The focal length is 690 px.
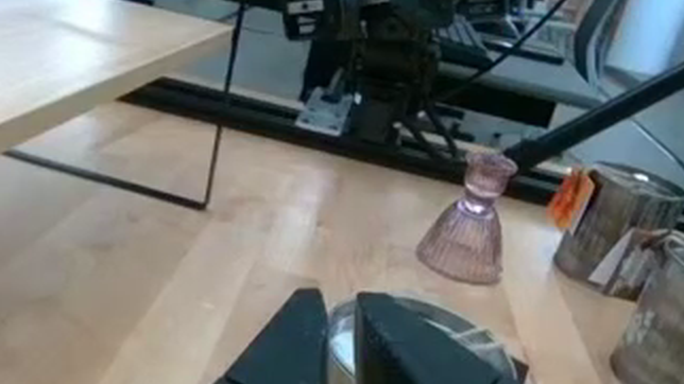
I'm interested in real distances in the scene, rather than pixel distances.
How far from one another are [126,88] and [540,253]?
0.425 m

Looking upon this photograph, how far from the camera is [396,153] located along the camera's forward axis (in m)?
0.761

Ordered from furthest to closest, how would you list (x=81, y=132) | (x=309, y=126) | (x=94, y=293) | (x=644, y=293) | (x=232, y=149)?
1. (x=309, y=126)
2. (x=232, y=149)
3. (x=81, y=132)
4. (x=644, y=293)
5. (x=94, y=293)

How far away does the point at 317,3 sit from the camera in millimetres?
556

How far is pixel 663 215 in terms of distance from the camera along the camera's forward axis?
562mm

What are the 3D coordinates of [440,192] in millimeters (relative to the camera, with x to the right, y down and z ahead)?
(98, 0, 719)

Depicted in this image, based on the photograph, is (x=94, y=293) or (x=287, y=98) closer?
(x=94, y=293)

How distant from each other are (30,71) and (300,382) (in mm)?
264

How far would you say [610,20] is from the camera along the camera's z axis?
462.0 centimetres

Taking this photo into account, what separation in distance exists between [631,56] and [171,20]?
4885 millimetres

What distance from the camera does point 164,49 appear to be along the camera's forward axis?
381 millimetres

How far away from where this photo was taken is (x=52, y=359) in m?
0.343

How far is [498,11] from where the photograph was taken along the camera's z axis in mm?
558

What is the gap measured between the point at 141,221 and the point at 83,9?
0.525 ft

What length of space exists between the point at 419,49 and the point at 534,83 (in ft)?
1.357

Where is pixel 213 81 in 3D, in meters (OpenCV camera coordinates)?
(-0.170, -0.144, 0.885)

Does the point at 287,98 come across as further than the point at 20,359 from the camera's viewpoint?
Yes

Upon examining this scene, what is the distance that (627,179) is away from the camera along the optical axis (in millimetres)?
580

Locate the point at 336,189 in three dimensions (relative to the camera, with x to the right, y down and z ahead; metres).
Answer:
(-0.007, -0.002, 0.659)

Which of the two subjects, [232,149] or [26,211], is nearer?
[26,211]

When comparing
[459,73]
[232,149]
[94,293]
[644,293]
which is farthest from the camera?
[459,73]

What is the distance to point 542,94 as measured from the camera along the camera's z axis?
1057 millimetres
